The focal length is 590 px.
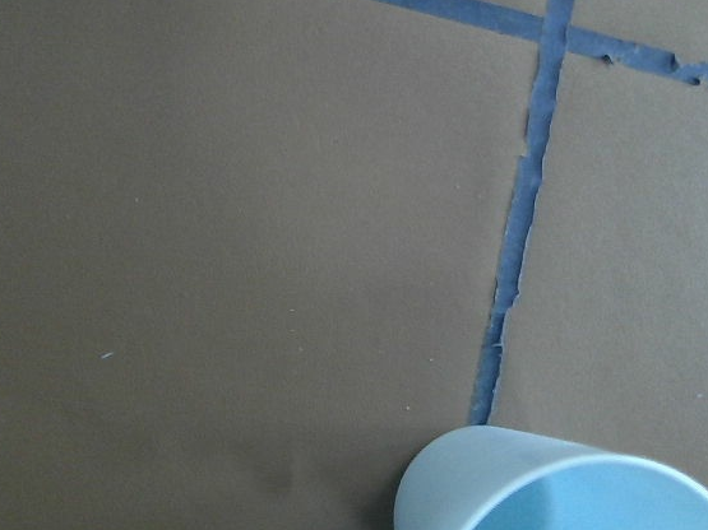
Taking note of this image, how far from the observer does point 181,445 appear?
19.1 cm

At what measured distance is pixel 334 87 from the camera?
0.20 metres

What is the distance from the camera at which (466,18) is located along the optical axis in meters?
0.21

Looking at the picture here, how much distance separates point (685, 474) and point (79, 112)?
0.24m

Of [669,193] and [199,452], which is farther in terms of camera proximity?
[669,193]

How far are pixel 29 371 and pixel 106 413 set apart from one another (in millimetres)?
27

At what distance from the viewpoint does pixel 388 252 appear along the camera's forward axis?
202mm

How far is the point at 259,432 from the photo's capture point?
193mm

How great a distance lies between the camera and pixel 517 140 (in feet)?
0.69

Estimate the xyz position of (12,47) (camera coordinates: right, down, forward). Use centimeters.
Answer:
(-11.0, -7.0, 19.5)

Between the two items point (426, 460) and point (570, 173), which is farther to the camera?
point (570, 173)

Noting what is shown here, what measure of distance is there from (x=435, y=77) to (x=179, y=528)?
0.566 feet

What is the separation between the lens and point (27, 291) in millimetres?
190

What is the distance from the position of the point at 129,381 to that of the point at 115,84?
0.317ft

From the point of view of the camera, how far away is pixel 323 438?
0.641ft

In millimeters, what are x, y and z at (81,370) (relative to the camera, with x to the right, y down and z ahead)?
(-86, 33, 189)

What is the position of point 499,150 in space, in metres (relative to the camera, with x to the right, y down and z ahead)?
(0.051, -0.040, 0.208)

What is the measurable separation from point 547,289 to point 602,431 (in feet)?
0.17

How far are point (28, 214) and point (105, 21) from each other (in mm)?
68

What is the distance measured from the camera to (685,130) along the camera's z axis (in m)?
0.22
